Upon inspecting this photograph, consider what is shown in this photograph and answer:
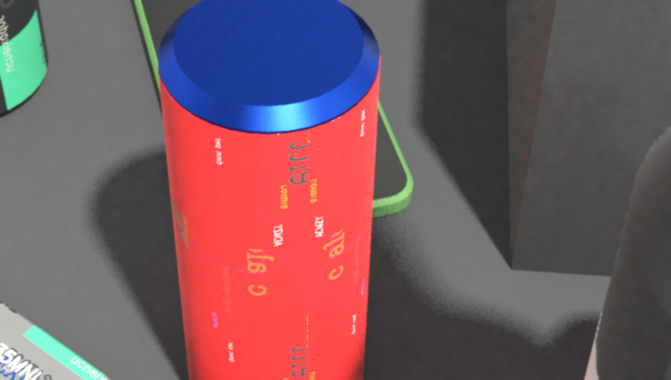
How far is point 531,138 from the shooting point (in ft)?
1.36

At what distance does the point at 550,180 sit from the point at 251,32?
0.13 metres

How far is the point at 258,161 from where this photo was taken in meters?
0.32

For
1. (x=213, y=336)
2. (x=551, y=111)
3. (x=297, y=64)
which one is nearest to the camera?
(x=297, y=64)

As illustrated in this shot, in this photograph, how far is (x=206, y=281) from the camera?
357 mm

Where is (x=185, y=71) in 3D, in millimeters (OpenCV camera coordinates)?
(-35, -27, 318)

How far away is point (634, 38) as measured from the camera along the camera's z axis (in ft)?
1.25

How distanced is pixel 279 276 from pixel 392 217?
0.13m

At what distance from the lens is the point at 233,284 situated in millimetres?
352

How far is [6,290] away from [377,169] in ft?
0.43

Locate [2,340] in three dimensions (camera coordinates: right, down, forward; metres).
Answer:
(-0.093, 0.042, 0.384)

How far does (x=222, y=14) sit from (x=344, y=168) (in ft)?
0.16

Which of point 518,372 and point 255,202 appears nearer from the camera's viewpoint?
point 255,202

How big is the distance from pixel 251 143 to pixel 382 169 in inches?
6.46

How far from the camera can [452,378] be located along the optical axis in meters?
0.42

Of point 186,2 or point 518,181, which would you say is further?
point 186,2

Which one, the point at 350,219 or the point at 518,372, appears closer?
the point at 350,219

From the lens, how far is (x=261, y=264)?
13.53 inches

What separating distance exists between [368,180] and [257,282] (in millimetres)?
38

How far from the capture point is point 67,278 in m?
0.45

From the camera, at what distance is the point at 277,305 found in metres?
0.35

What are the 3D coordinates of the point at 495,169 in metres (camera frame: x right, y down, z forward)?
(0.057, -0.007, 0.486)

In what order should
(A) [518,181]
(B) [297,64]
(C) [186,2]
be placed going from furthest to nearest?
(C) [186,2], (A) [518,181], (B) [297,64]
